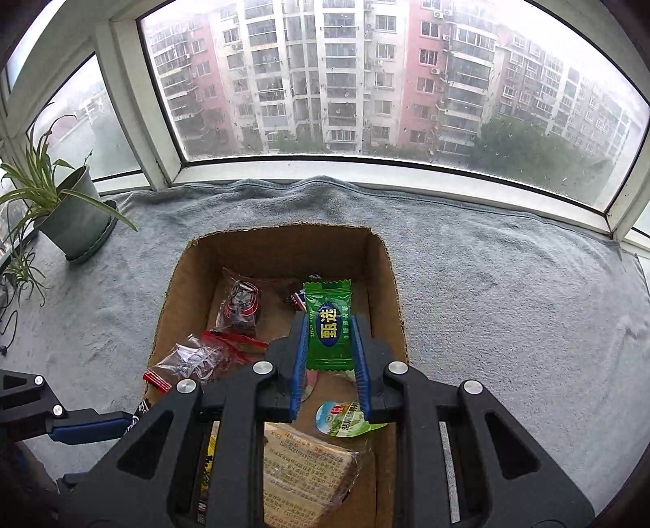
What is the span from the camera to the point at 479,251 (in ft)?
0.85

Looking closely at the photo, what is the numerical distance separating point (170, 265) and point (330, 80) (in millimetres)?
302

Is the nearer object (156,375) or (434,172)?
(156,375)

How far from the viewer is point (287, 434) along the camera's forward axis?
0.433 ft

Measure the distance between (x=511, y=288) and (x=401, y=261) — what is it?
13.8cm

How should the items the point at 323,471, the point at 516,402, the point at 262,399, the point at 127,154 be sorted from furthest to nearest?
the point at 127,154
the point at 516,402
the point at 323,471
the point at 262,399

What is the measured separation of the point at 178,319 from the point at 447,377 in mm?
234

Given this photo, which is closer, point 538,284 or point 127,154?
point 538,284

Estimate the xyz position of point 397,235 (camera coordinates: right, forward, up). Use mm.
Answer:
(82, 280, 24)

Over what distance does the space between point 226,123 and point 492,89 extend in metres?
0.37

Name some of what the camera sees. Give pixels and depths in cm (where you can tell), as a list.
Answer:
- biscuit pack [309,475]
- towel [508,305]: 21.5 cm
- green candy packet [328,325]: 12.2 cm
- red-sealed packets [191,360]: 14.8 cm
- cardboard box [386,264]: 18.3 cm
- pale green round-label sachet [345,418]: 14.7 cm

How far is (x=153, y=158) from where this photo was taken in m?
0.31

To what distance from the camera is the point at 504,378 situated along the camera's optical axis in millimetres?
170

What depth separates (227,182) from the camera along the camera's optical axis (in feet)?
1.14

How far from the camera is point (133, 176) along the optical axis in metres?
0.39

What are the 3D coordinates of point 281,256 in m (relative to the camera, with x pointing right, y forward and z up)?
(-0.041, 0.226, 0.000)

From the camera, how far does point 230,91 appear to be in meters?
0.27

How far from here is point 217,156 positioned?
359 millimetres
